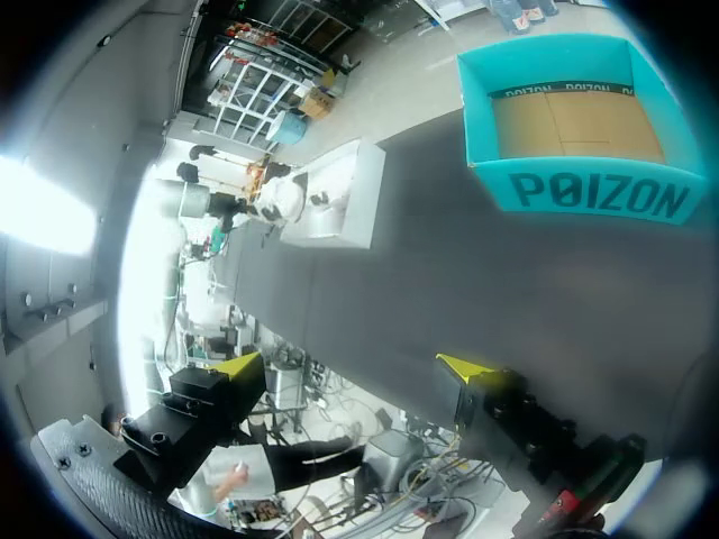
**Point (x=471, y=222) and point (x=479, y=300): distance in millimetres?**
147 millimetres

**Point (x=298, y=262) is how far from point (x=431, y=168) in millimetres?**
620 millimetres

**How far are point (x=302, y=273) and point (x=325, y=164) from each other in millimetres?**
406 millimetres

**is point (x=302, y=273) further away than 360 millimetres from cam
Write 1 for yes and 0 for no.**
1

**What depth does the camera see point (x=479, y=300) at in millimetres?**
374 millimetres

**Is point (x=440, y=203) more than 900 millimetres from where the picture was taken? Write 1 for yes and 0 for no.**
0

**Is point (x=471, y=222) more than 200 millimetres from where the picture was taken? Write 1 for yes and 0 for no.**
1

**Give the range difference of point (x=325, y=164) relative to point (x=431, y=168). Report lengths in millimetres.**
270 millimetres

